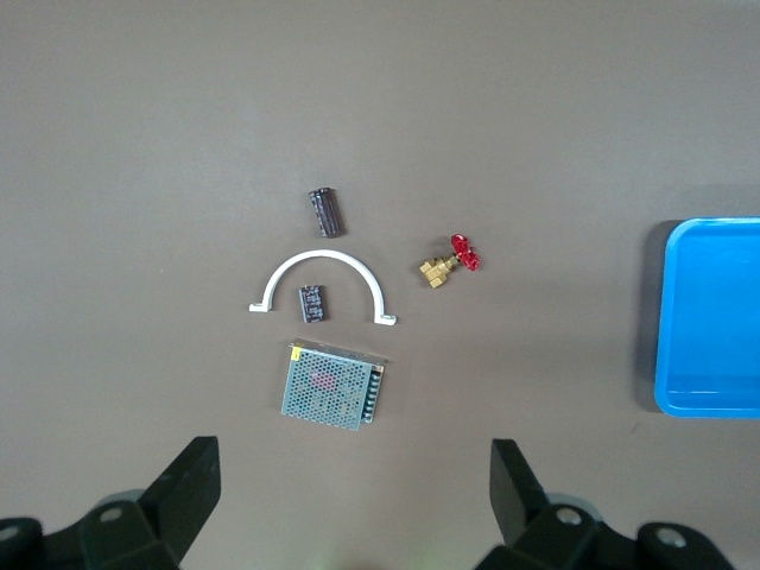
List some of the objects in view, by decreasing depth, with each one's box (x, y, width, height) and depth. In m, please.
- metal power supply: [281, 340, 104, 90]; 0.626 m
- blue plastic tray: [654, 217, 106, 201]; 0.621 m
- white curved handle: [249, 249, 148, 76]; 0.618 m
- brass valve: [419, 234, 61, 55]; 0.604 m
- black cylindrical capacitor: [309, 188, 35, 50]; 0.598 m

